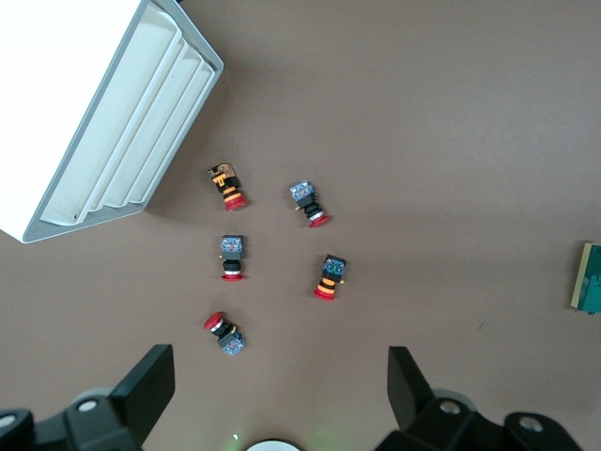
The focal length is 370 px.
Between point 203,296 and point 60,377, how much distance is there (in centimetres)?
32.9

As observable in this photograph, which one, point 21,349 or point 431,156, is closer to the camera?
point 431,156

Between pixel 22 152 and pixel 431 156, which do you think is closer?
pixel 22 152

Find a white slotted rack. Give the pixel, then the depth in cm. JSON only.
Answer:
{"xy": [113, 123], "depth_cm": 39.4}

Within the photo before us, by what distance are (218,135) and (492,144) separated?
47.0cm

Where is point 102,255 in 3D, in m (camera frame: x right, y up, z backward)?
(-0.363, -0.046, -0.655)

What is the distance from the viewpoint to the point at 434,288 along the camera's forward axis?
666 millimetres

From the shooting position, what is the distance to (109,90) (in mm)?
357

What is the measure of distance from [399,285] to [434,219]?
13.4cm

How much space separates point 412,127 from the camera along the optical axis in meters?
0.617

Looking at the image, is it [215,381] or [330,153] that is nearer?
[330,153]

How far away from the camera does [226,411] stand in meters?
0.710

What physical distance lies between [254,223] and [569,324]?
0.617 m

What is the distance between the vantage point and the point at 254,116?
61.4cm

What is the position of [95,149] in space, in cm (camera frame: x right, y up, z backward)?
(-22.5, 8.6, -39.0)

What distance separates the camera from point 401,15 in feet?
1.926

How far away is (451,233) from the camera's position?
64.8 centimetres

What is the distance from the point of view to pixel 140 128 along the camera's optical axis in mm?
458
